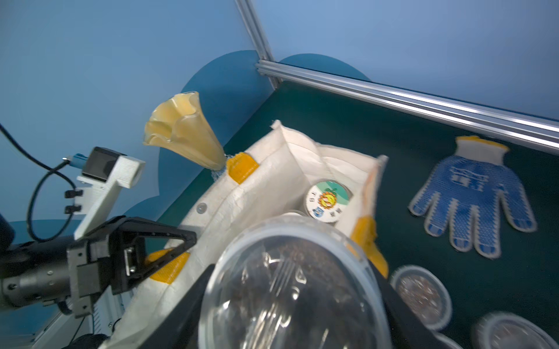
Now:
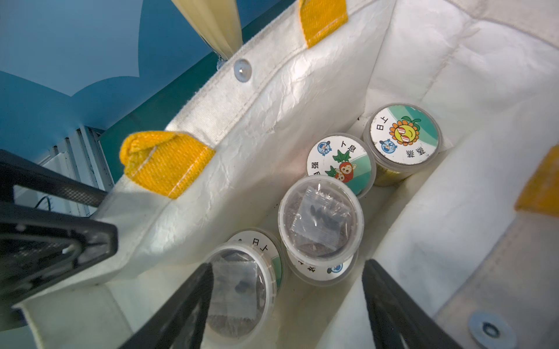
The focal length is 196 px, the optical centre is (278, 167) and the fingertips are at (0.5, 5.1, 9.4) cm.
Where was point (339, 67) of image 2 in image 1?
[265, 183]
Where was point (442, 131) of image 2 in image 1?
[350, 193]
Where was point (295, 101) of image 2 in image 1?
[240, 209]
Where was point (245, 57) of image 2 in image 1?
[202, 202]
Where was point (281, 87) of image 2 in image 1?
[228, 206]
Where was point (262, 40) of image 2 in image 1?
[210, 192]
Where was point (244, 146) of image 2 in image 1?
[210, 243]
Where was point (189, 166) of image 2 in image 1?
[176, 264]
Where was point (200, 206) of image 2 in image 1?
[186, 285]
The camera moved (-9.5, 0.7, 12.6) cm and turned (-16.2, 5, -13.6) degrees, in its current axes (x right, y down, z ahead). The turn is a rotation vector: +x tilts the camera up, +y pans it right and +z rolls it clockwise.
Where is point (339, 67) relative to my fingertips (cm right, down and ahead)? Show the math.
In image 1: (265, 183)
Lens distortion: small
With the camera's turn undone = (265, 183) rotated by (16.2, -5, 13.6) degrees = (251, 122)
Shift in x = 251 - 339 = -88 px
Pixels from centre = 251 - 278 = -27 px
Depth = (focal length * move right - pixels from centre * move ahead) / shift = (196 * (-9.5) - (-27) * 12.6) / (-88) = (-1862 - (-340.2)) / (-88) = -1521.8 / (-88) = 17.3 cm
Right of the camera ~ 5.3 cm
Down from the camera ~ -8.2 cm
From the fingertips = (right, down, depth) - fingertips = (5.3, -8.2, 17.3) - (0.5, 5.1, 9.4) = (4.8, -13.3, 7.9) cm
Is that point where the fingertips would close? no
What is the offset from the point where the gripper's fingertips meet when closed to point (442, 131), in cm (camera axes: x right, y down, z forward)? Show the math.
In image 1: (350, 193)
Lens distortion: small
With the camera's turn undone = (350, 193) rotated by (16.2, -5, 13.6) degrees = (329, 152)
Shift in x = 329 - 442 = -113 px
Pixels from centre = 329 - 278 = 51 px
Depth = (focal length * move right - pixels from centre * move ahead) / shift = (196 * (-9.5) - 51 * 12.6) / (-113) = (-1862 - 642.6) / (-113) = -2504.6 / (-113) = 22.2 cm
Right of the camera ~ 18.6 cm
Down from the camera ~ -3.8 cm
From the fingertips = (right, down, depth) - fingertips = (18.6, -3.8, 22.2) - (0.5, 5.1, 9.4) = (18.1, -8.9, 12.8) cm
Is that point where the fingertips would close? no
